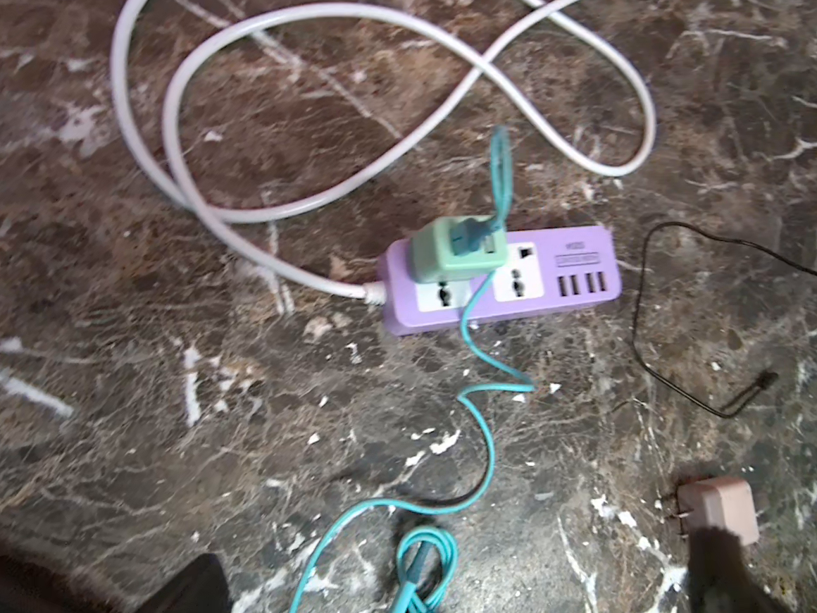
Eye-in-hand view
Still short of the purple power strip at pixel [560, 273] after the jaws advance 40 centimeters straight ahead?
nope
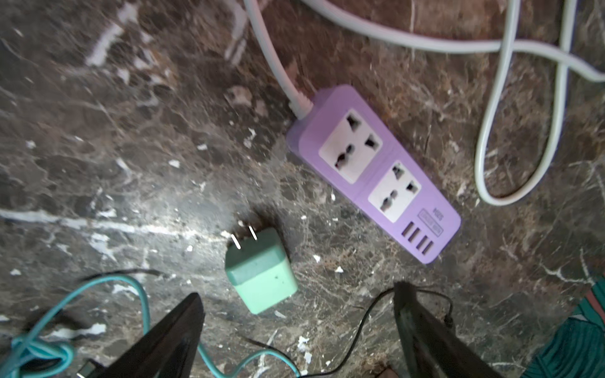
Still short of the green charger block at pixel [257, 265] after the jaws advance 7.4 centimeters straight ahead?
nope
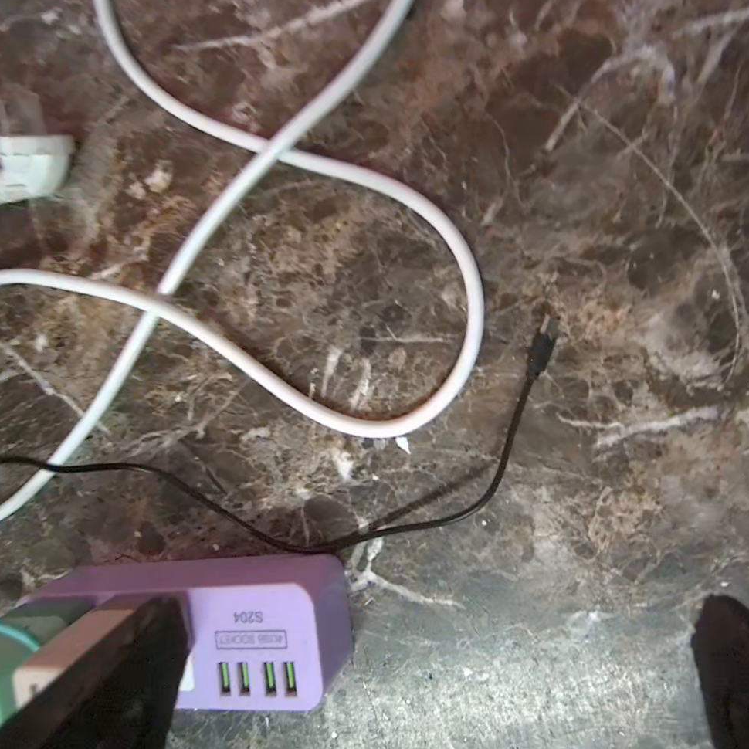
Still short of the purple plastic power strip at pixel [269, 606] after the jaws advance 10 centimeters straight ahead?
nope
